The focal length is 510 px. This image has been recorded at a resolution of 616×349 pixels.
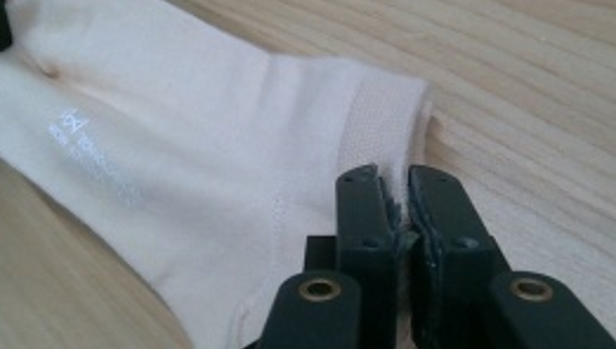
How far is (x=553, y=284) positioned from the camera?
0.069 m

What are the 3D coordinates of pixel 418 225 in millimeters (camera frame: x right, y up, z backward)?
(19, -9, -86)

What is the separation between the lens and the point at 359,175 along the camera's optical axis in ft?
0.320

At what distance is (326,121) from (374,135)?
0.013 metres

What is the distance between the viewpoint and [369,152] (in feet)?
0.362

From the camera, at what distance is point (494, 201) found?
0.428ft

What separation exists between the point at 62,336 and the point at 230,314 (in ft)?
0.231

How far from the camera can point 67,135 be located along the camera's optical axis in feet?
0.552

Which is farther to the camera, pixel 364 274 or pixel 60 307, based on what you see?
pixel 60 307

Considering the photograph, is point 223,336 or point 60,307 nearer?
point 223,336

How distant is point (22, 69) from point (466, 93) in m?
0.151

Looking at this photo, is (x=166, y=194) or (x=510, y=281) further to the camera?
(x=166, y=194)

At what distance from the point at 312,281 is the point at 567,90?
0.103 meters

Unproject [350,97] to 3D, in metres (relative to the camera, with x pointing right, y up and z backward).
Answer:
(0.010, 0.018, -0.117)

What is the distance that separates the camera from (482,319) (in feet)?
0.231

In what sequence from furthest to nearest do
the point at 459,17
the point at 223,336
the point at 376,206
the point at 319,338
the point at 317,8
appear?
the point at 317,8
the point at 459,17
the point at 223,336
the point at 376,206
the point at 319,338

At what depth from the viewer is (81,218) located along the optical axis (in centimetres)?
17.4

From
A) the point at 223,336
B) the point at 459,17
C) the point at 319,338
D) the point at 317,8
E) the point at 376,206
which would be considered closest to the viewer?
the point at 319,338

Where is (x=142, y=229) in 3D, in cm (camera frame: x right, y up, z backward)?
(-4.9, -1.7, -15.8)

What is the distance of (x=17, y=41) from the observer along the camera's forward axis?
193 mm

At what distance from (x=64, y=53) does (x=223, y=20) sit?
5.7 cm

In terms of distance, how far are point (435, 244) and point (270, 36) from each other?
0.436ft

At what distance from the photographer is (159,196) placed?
0.149m
